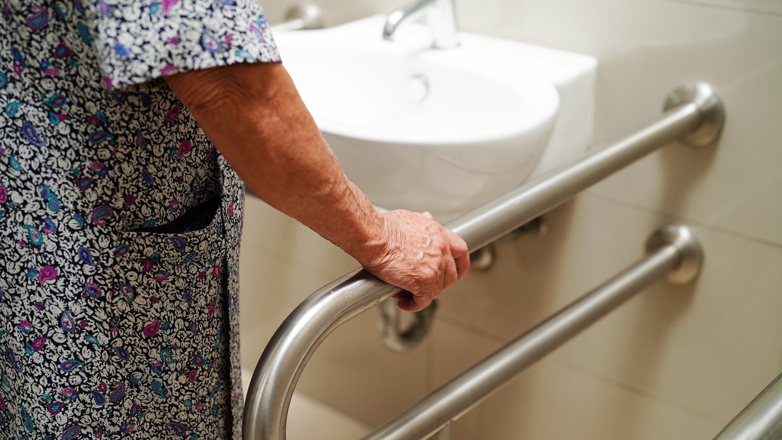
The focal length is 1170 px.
From pixel <741, 128> to the horizontal handrail at pixel <477, 232> it is 0.52 m.
The camera depth at the horizontal handrail at pixel <477, 232> is 1.20 m.
From the chrome pipe at pixel <543, 339> to pixel <185, 307> it is 0.45 m.
